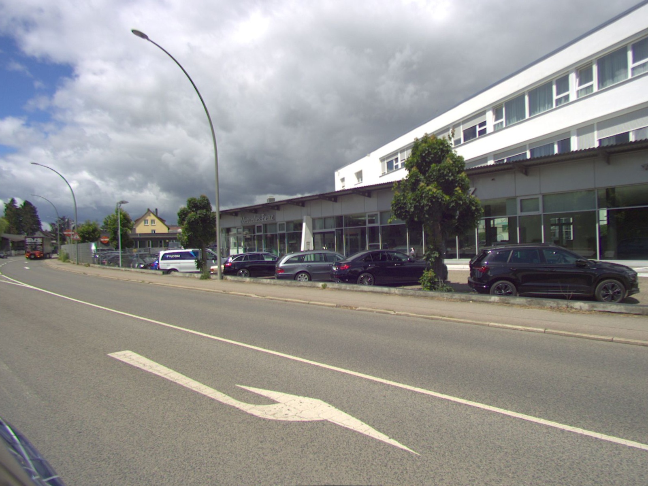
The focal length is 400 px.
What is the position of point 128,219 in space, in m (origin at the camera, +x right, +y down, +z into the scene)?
(-18.04, -2.08, 37.93)

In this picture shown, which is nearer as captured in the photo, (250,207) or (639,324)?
(639,324)

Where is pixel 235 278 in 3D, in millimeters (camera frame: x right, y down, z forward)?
(-3857, 1511, 17772)

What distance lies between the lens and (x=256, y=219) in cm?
3830

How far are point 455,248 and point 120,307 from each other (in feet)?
65.3

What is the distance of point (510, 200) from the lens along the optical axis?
822 inches

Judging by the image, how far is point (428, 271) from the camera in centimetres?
1544

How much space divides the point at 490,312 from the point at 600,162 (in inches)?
532

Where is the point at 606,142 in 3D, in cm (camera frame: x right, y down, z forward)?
(1314, -456, 1834)

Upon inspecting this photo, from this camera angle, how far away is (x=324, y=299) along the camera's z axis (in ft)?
37.1

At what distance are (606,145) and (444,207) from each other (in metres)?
9.46

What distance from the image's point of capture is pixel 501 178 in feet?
68.3

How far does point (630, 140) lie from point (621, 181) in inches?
72.0

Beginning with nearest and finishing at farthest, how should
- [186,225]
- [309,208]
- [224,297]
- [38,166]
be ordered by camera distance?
[224,297] → [186,225] → [309,208] → [38,166]

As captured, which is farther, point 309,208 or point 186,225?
point 309,208

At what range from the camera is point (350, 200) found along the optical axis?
29.1 meters

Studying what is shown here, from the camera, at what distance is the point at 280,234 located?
3648 centimetres

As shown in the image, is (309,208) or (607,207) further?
(309,208)

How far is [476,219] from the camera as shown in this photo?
12.7 meters

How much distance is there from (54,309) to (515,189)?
19.8m

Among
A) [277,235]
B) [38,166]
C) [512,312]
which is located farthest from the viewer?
[38,166]

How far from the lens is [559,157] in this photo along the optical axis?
18.4 m

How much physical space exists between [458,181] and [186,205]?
17833 mm
